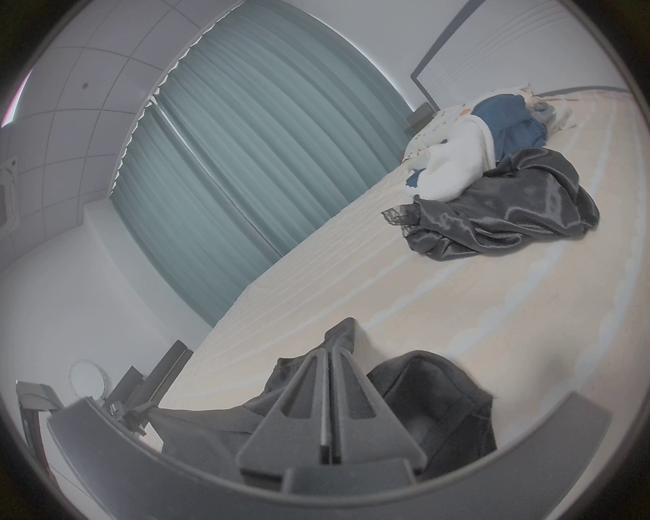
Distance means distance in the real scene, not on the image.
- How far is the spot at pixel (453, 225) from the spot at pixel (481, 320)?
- About 10.2 centimetres.
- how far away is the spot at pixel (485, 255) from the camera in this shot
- About 14.0 centimetres.
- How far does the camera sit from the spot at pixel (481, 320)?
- About 10.4 centimetres.
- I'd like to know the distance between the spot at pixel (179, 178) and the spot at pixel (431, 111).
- About 225.9 centimetres.
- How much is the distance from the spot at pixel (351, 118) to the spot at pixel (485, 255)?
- About 147.0 centimetres.
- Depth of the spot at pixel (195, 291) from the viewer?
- About 186.7 centimetres.
